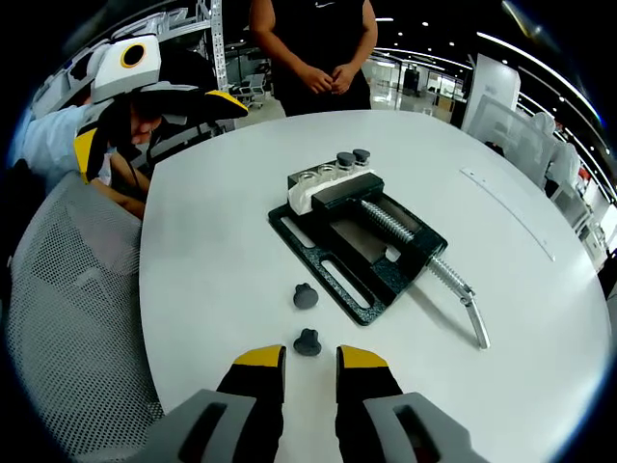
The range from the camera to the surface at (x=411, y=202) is 24.1 centimeters.
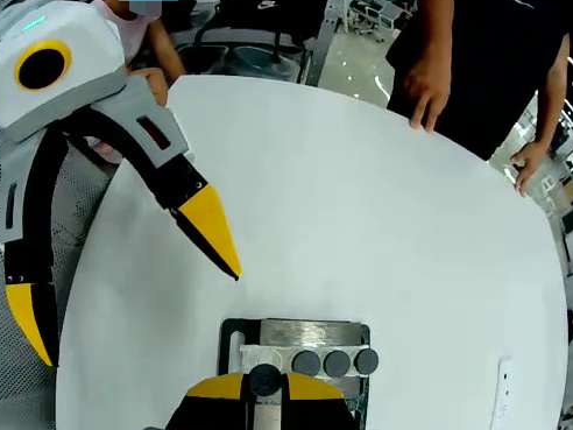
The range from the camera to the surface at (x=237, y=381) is 8.4 centimeters.
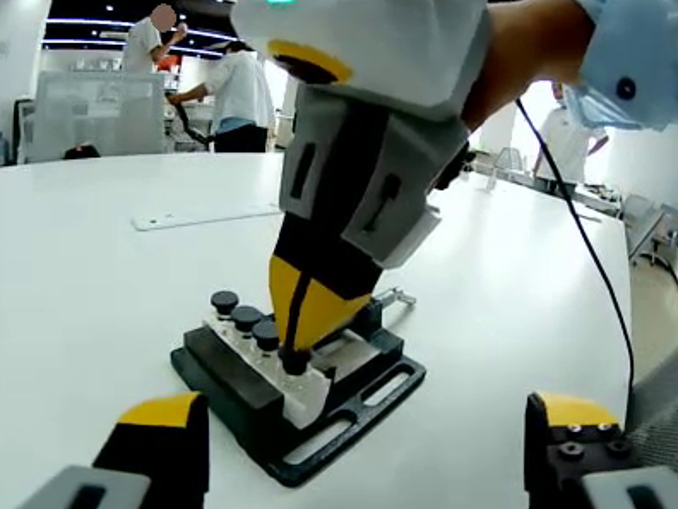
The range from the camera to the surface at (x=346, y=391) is 23.3 centimeters.
